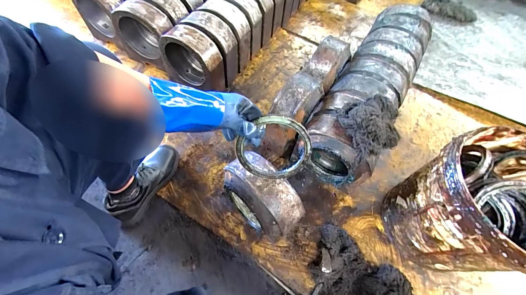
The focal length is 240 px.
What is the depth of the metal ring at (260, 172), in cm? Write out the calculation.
Edges: (235, 146), (311, 146)
Real size ~ 16.5 cm
Size in pixels = 311 - 235 = 76 px
Distance = focal length * real size / size in pixels = 240 * 16.5 / 76 = 52.1 cm
